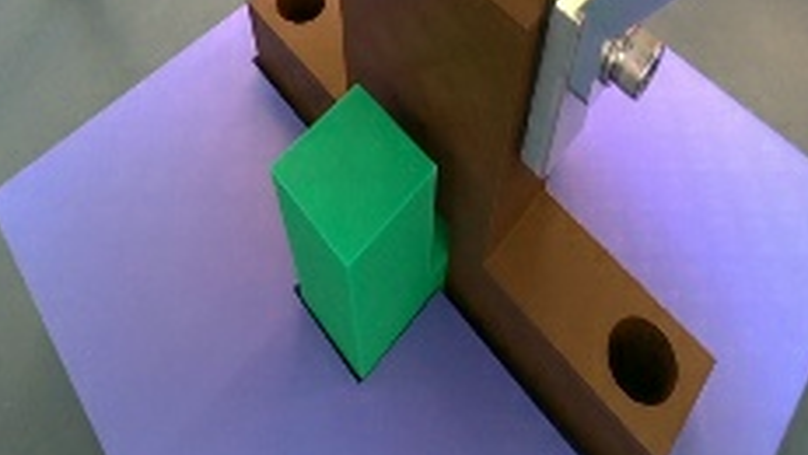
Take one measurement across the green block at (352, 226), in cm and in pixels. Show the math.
Physical size ≈ 6.0 cm
Endpoints: (281, 155), (425, 299)
Size in pixels = √((425 − 281)² + (299 − 155)²) = 204 px
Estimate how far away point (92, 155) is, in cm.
20.3
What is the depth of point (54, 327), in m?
0.173
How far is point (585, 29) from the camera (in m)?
0.110
